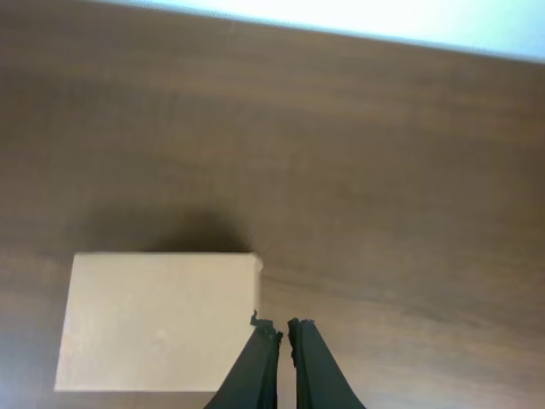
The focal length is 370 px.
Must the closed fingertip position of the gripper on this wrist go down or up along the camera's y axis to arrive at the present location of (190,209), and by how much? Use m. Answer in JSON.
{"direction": "up", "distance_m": 0.028}

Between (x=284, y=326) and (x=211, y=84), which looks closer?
(x=284, y=326)

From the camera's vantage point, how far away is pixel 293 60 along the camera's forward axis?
0.573 meters

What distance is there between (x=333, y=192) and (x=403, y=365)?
240mm

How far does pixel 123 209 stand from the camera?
51.8 centimetres

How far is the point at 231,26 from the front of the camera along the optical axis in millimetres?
592

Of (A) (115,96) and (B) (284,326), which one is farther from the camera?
(A) (115,96)

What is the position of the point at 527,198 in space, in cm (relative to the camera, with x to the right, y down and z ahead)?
(36.2, -0.9, 50.5)

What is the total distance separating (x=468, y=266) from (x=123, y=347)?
0.431m

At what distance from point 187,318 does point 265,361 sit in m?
0.327

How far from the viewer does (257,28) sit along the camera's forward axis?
0.590m

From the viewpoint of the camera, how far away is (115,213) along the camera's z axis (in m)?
0.517

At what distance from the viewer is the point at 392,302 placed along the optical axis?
1.556 feet

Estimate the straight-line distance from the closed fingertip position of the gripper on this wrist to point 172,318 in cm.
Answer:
31.1

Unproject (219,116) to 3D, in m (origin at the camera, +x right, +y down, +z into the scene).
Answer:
(-0.078, -0.131, 0.552)

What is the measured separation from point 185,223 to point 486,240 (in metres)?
0.413

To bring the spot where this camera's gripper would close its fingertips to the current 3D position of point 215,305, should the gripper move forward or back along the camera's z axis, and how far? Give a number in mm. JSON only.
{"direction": "forward", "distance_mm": 284}

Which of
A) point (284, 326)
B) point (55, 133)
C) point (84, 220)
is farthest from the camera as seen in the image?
point (55, 133)

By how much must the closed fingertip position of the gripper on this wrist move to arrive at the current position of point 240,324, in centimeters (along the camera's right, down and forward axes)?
(-3.6, 8.6, 27.8)

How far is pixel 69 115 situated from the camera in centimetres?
55.9

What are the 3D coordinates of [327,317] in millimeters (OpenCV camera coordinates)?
(71, 146, 472)

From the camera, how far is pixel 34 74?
0.580 meters

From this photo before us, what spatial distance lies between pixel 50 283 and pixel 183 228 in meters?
0.186

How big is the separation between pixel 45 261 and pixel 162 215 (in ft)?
0.540

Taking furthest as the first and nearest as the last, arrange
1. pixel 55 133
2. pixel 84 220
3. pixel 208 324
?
pixel 55 133, pixel 84 220, pixel 208 324

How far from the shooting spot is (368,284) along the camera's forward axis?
1.579 feet

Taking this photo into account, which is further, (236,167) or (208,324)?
(236,167)
